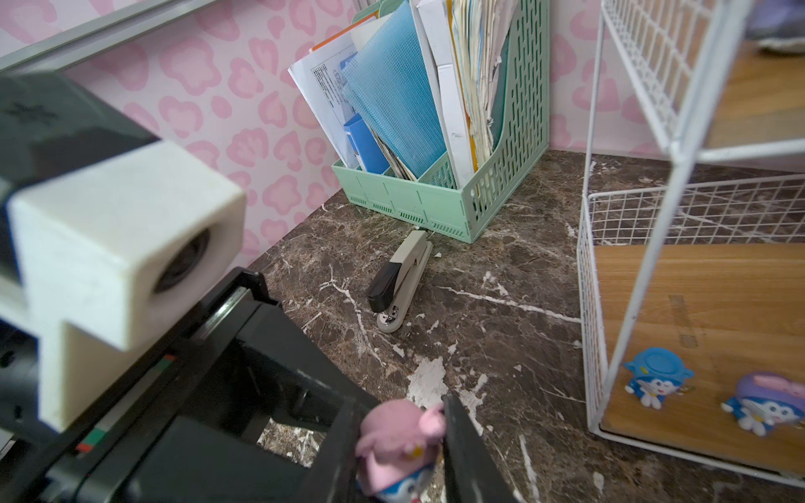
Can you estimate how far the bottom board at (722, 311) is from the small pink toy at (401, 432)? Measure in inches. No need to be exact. 13
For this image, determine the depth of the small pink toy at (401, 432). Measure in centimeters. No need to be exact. 9
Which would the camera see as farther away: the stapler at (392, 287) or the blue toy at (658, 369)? stapler
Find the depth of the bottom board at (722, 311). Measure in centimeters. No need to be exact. 25
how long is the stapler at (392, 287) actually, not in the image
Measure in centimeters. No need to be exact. 14
